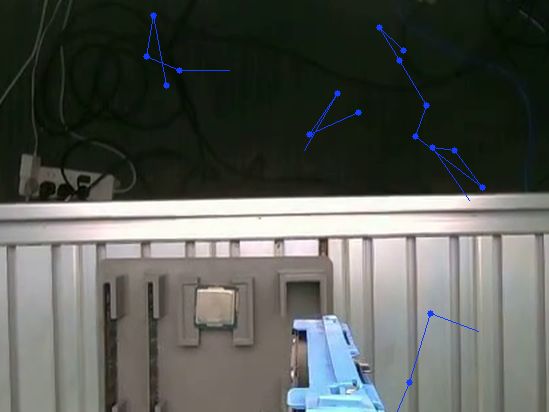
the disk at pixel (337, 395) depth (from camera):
137 mm
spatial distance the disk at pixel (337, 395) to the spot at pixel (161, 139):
1243 mm
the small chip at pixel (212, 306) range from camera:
453 mm
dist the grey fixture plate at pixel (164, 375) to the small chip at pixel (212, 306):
77 mm
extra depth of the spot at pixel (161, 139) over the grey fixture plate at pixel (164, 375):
865 mm
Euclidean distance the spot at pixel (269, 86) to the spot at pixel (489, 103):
556 mm
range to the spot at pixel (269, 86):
1325 mm
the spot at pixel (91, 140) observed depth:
1331 mm
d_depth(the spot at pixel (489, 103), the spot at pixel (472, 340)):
849 mm
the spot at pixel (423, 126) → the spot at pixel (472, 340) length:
930 mm
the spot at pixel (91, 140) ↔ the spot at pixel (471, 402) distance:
1125 mm
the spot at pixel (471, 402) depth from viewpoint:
463 mm
